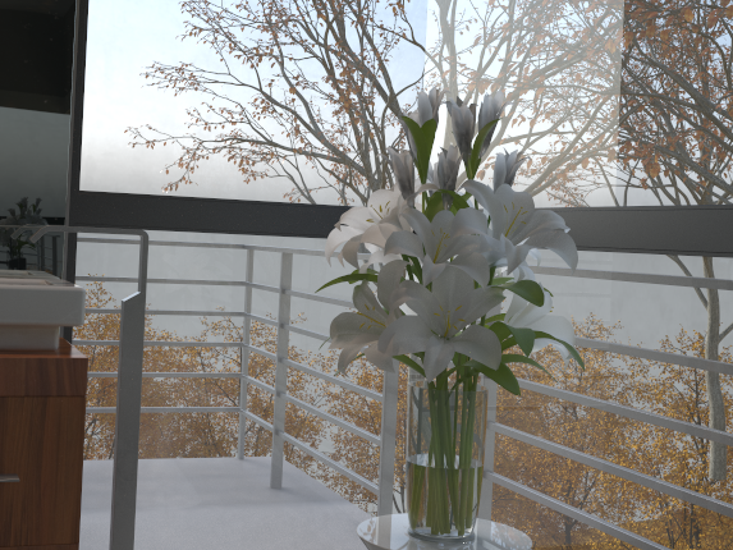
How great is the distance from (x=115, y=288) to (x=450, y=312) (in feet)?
11.8

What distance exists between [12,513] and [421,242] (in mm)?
1123

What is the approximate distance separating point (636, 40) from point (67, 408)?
1068 cm

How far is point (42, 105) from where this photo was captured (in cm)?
281

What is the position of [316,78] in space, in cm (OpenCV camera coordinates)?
(-25, -100, 573)

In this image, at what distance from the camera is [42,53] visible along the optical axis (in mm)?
2808

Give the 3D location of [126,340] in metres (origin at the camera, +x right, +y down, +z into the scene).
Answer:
(-0.56, 0.15, 2.64)

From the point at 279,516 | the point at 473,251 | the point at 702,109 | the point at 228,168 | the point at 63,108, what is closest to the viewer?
the point at 473,251

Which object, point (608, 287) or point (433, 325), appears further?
point (608, 287)

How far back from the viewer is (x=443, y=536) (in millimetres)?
1966

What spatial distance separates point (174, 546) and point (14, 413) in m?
5.51

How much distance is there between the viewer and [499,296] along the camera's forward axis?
6.17 feet

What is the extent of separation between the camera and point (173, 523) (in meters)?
7.85

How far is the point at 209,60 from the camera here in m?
5.50

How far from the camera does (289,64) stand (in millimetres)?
5827

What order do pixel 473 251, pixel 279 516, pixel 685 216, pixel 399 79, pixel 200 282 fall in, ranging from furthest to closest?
pixel 200 282, pixel 279 516, pixel 399 79, pixel 685 216, pixel 473 251

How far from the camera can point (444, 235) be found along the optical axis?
1.91 m

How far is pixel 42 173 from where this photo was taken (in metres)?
2.82

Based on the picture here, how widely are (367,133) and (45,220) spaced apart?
67.2ft

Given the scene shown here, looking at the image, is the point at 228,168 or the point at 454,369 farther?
the point at 228,168

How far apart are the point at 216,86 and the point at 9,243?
9.37 ft

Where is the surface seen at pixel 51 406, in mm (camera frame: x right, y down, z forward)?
(-672, 280, 2406)

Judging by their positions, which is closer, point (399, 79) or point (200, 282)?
point (399, 79)
